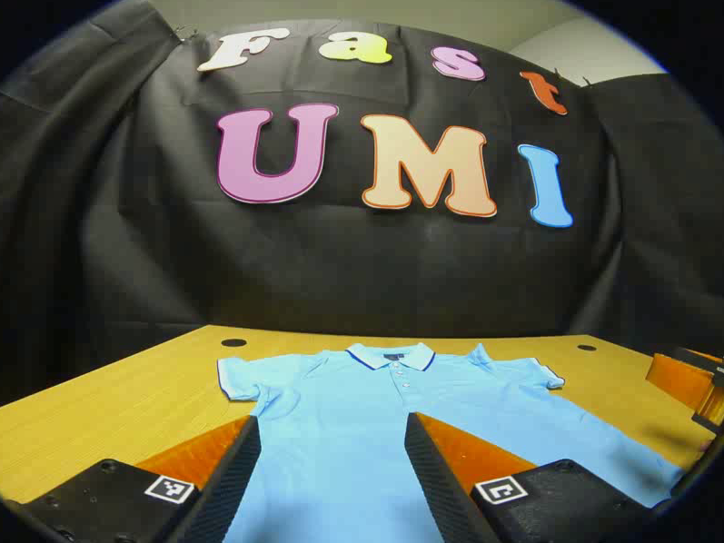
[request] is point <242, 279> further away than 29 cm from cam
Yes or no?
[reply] Yes.
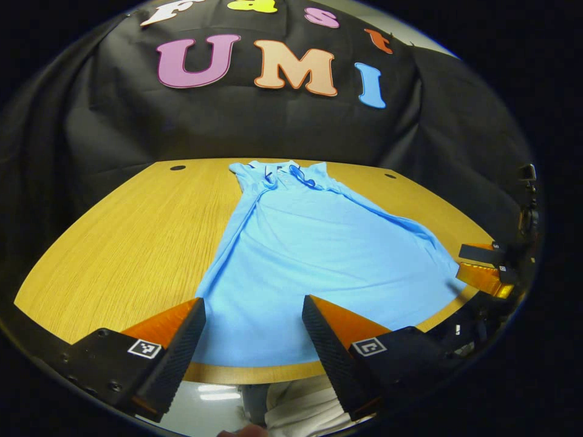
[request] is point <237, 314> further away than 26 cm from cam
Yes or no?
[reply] No.
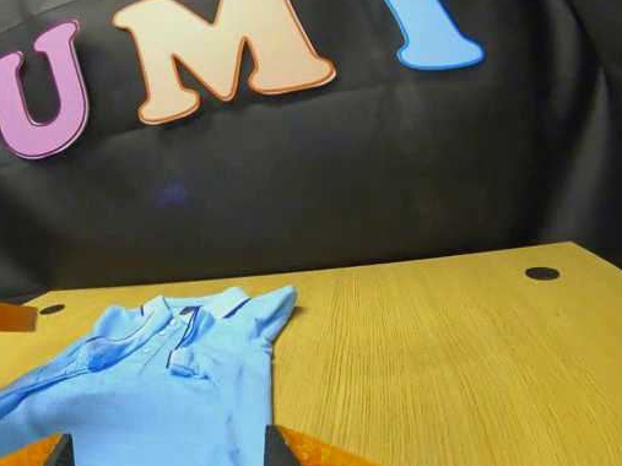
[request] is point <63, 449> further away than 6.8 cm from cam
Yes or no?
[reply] Yes.
